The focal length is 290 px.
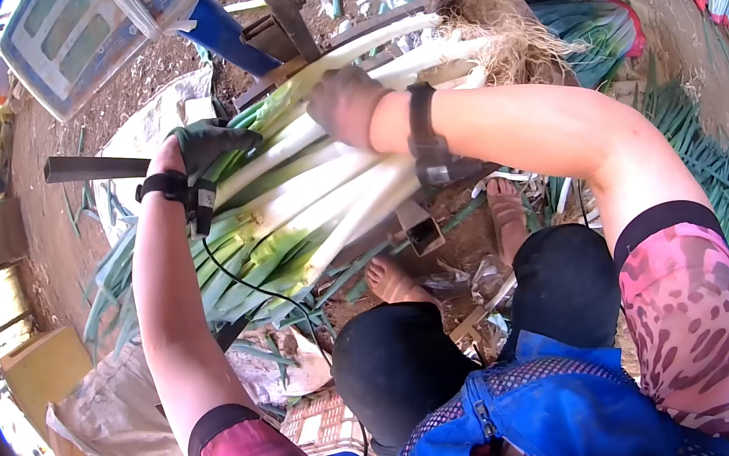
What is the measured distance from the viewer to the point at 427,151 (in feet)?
0.83

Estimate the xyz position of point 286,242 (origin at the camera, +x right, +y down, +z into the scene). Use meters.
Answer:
(-0.100, 0.018, 0.363)

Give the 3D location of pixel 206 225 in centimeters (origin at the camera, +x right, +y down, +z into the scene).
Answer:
(-18.7, -0.2, 30.8)

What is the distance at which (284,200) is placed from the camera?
0.36 metres

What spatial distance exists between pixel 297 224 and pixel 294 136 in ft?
0.40

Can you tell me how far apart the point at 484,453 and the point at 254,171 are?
0.40m

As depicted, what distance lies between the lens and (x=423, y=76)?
15.04 inches

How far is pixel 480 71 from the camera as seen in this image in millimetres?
321

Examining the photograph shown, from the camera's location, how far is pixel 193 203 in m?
0.30

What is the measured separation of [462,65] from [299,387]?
0.94m

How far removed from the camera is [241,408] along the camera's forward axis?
16.9 centimetres

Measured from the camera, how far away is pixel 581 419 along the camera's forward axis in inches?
4.74

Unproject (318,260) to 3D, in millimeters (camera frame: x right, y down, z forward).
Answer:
(-57, 41, 357)

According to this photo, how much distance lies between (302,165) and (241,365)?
2.696 ft

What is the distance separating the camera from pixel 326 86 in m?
0.31

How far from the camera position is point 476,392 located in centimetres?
23.3
